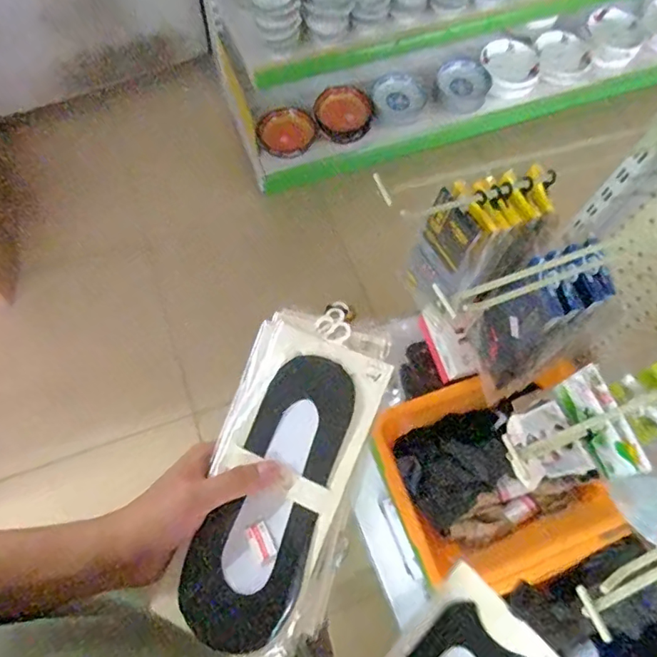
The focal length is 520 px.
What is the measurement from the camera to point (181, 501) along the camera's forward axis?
35.2 centimetres

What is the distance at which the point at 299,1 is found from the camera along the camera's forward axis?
1.215m

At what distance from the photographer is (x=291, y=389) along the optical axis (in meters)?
0.375

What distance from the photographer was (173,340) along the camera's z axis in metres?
1.856

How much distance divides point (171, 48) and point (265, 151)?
51.1 centimetres

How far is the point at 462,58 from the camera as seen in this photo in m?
1.664

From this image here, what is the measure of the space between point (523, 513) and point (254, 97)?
1.232 metres

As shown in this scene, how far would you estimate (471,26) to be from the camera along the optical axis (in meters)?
1.470

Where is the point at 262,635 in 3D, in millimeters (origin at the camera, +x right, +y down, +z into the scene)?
(-43, 201, 338)

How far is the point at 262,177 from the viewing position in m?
1.668

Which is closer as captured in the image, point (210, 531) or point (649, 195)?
point (210, 531)

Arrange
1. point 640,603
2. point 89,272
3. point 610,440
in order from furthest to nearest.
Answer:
point 89,272, point 640,603, point 610,440

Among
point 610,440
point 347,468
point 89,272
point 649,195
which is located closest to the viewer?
point 347,468

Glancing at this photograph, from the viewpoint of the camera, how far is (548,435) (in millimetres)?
491

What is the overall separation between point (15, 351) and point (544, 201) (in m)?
1.729

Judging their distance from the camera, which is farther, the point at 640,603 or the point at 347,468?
the point at 640,603

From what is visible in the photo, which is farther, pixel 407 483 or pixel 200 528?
pixel 407 483

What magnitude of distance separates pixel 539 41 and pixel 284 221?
1061 millimetres

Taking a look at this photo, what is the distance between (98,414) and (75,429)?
88 millimetres

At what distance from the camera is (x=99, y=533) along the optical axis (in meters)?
0.350

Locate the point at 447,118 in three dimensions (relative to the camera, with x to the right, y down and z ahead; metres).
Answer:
(0.395, -0.697, 1.712)

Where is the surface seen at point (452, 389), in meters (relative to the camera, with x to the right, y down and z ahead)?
(0.206, 0.101, 0.855)

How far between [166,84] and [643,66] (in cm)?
166.3
